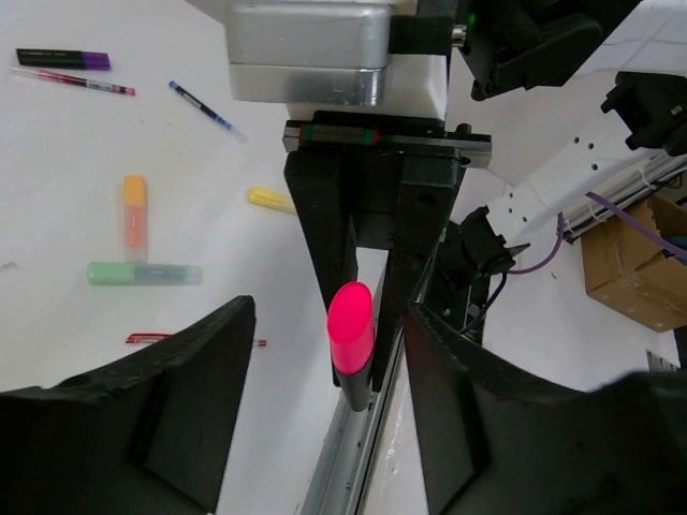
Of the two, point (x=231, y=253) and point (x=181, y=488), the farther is point (x=231, y=253).
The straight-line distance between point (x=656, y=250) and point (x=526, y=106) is 0.330 m.
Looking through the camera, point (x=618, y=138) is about 0.414 m away.
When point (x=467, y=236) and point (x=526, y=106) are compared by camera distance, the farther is point (x=526, y=106).
